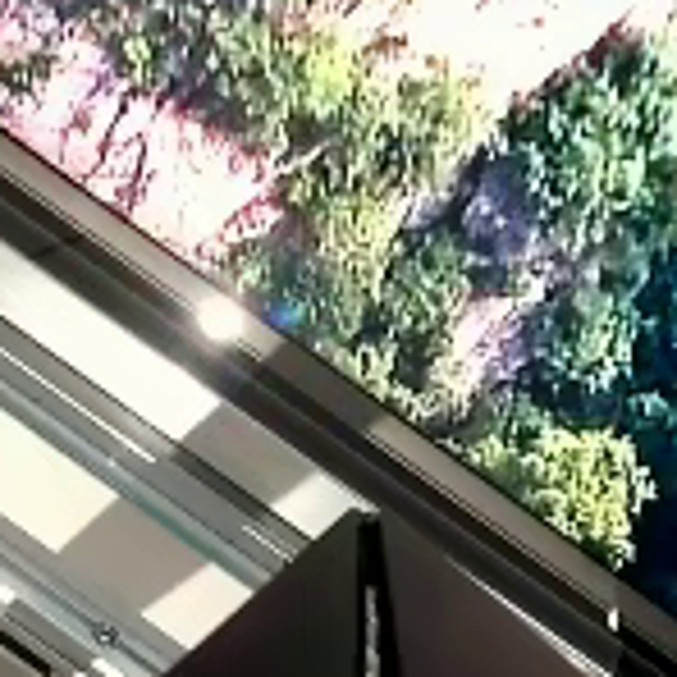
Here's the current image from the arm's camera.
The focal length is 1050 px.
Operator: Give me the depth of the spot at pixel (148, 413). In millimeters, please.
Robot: 331 mm
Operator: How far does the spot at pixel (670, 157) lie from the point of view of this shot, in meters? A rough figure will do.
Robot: 0.29 m
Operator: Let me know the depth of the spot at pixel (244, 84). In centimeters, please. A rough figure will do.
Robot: 29 cm
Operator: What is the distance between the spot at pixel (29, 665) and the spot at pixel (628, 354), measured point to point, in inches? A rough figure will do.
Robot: 9 in
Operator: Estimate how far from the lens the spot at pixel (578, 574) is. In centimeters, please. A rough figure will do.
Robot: 33 cm
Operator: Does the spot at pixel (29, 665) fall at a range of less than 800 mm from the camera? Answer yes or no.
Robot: yes
